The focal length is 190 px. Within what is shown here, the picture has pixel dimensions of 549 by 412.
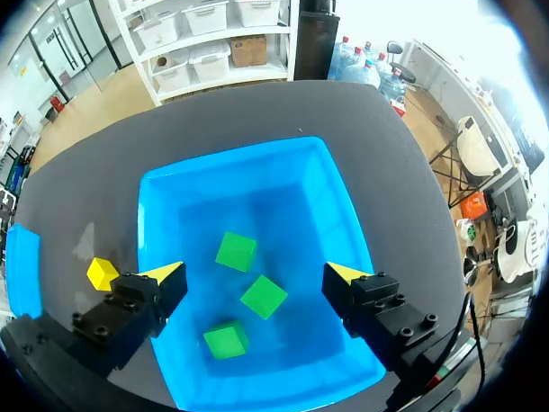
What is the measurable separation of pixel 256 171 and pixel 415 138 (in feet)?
1.015

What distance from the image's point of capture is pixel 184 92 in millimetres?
1129

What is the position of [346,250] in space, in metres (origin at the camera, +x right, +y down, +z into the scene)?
(0.060, 0.037, 0.148)

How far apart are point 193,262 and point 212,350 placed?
3.77 inches

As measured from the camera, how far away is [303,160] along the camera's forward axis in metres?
0.177

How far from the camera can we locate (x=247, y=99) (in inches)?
10.96

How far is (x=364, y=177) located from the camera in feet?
0.756

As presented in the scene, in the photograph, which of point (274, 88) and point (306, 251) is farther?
point (274, 88)

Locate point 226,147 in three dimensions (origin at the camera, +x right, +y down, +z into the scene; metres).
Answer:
(-0.064, -0.077, 0.240)

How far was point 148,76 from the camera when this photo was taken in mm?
914

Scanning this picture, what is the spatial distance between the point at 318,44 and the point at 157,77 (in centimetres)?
121.5

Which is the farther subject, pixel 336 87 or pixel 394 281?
pixel 336 87

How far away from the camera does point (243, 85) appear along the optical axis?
130.9cm

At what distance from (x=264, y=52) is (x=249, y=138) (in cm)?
138.4

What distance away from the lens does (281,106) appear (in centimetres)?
27.3

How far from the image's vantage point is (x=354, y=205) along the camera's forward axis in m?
0.216

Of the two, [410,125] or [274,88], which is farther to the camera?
[410,125]
